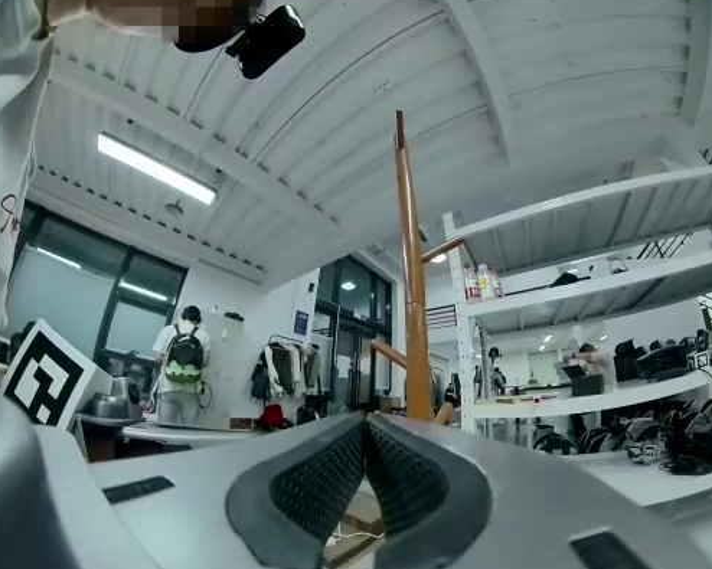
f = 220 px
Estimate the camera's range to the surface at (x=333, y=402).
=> 4.64 m
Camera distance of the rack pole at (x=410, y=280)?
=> 0.33 m
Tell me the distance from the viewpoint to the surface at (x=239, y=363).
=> 3.02 m
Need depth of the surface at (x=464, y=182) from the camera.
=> 1.75 m
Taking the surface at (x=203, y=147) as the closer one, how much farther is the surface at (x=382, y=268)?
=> 5.45 m
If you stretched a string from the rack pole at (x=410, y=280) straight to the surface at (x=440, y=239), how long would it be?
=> 6.05 m
